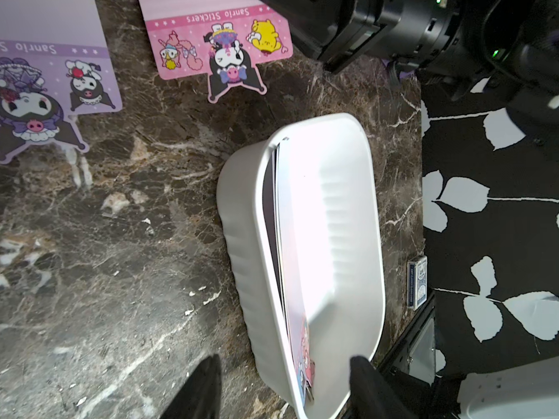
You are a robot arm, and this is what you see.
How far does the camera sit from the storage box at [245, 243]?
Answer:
about 20.2 cm
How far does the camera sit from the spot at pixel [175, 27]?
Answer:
about 18.9 cm
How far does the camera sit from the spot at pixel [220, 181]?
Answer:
about 21.8 cm
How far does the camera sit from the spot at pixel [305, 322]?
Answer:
about 30.0 cm
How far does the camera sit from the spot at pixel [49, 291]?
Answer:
about 15.3 cm
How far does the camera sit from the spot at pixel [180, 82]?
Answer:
about 20.3 cm
